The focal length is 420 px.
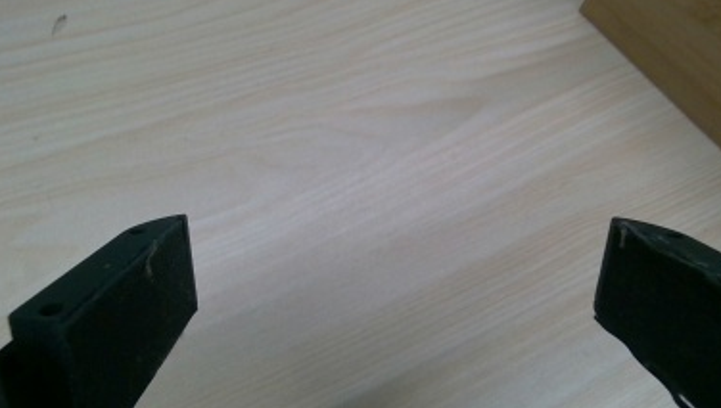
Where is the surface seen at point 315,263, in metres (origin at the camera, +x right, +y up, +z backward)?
(-0.020, -0.027, -0.188)

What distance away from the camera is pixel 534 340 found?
0.569ft

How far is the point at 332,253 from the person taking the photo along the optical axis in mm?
191

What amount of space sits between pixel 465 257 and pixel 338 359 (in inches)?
2.83

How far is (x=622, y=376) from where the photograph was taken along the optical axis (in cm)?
16.9

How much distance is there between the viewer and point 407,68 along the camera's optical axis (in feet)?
0.782

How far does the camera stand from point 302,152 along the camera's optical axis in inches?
8.36

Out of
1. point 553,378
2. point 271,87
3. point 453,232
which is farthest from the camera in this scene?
point 271,87

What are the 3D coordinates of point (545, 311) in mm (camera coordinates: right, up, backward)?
(80, -46, -179)

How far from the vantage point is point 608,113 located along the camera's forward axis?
0.228 meters

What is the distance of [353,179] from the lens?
208 mm

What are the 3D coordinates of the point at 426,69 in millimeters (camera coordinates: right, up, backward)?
(38, 76, -237)

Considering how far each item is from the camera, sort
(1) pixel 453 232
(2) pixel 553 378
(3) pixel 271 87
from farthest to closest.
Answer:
(3) pixel 271 87
(1) pixel 453 232
(2) pixel 553 378

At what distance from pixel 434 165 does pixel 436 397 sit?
0.108 meters

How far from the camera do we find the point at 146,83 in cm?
22.8

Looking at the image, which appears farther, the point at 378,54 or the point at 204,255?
the point at 378,54

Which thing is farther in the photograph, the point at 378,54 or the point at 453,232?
the point at 378,54

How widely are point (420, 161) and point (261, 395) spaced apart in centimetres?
13.0

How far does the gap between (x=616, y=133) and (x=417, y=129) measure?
0.109m

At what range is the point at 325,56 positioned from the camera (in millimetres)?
241

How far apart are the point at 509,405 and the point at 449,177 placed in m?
0.105

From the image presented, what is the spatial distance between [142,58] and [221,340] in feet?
0.553

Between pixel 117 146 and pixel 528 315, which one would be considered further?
pixel 117 146
